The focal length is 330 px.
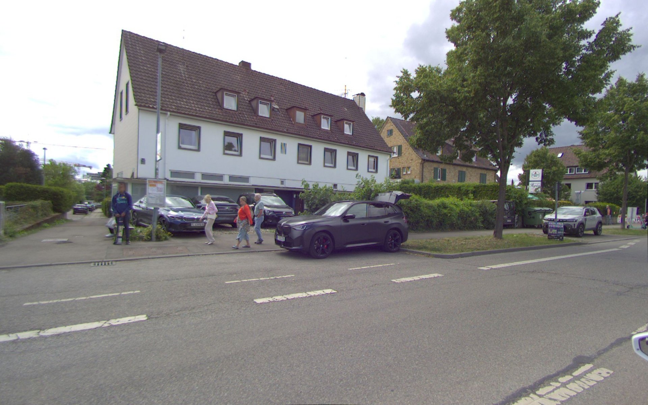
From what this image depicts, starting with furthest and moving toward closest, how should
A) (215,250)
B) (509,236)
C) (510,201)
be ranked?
(510,201)
(509,236)
(215,250)

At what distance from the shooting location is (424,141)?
1400 cm

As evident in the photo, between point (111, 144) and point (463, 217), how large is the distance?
2551cm

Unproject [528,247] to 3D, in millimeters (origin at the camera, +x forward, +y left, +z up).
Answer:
(12367, -7529, -1516)

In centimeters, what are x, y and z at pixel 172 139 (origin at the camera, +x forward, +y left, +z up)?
(1912, 884, 359)

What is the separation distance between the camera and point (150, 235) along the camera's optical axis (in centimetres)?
1085

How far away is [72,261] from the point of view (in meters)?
7.81

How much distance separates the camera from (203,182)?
779 inches

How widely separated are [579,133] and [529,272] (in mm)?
23665

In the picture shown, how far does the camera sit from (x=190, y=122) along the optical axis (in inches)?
776

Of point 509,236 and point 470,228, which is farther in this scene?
point 470,228

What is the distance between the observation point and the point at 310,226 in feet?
30.9

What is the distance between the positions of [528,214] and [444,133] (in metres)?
12.4

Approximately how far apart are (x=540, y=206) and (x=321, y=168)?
16370 millimetres

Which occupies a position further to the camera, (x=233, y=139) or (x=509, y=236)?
(x=233, y=139)

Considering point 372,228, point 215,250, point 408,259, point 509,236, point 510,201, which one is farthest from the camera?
point 510,201

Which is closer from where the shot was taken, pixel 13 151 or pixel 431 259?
pixel 431 259

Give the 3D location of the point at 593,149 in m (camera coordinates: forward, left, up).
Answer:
(25.05, -20.11, 4.06)

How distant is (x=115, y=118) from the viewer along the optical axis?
23794 mm

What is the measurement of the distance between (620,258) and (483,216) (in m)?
11.6

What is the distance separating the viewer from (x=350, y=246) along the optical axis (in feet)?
37.8

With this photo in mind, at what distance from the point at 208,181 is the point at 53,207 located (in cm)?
1549

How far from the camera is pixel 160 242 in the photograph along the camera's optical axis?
407 inches
